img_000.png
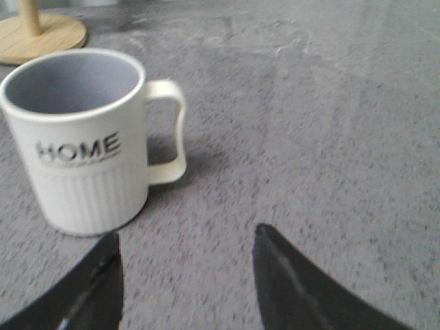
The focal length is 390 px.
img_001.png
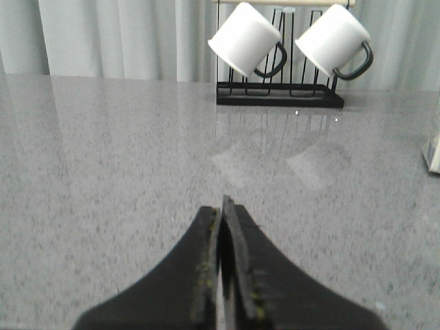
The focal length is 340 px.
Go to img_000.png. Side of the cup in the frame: left.
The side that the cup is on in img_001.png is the right.
